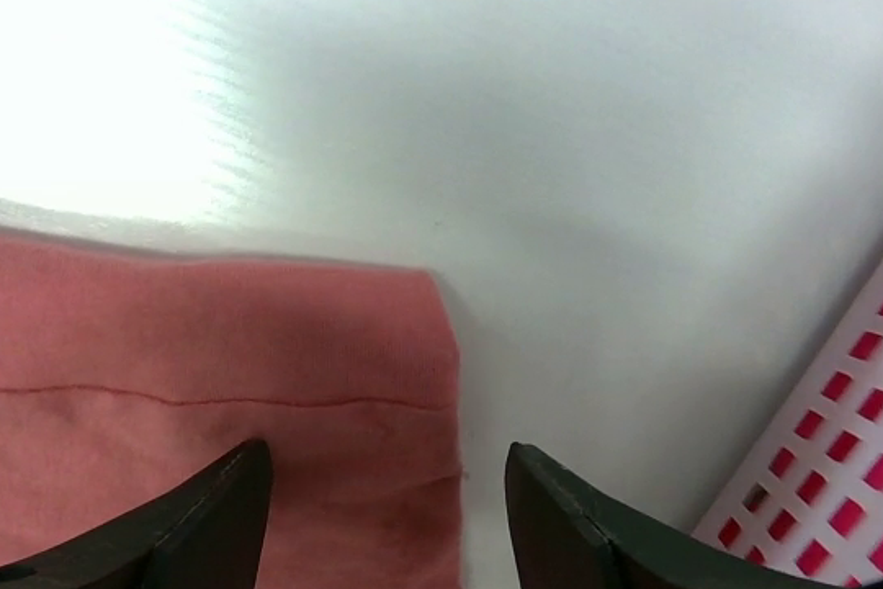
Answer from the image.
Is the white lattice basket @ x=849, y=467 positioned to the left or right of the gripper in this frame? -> right
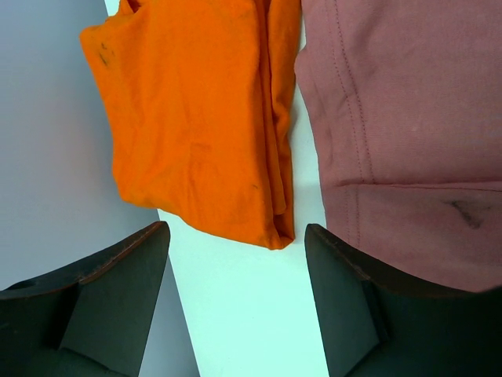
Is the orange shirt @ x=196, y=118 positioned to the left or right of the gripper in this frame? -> left
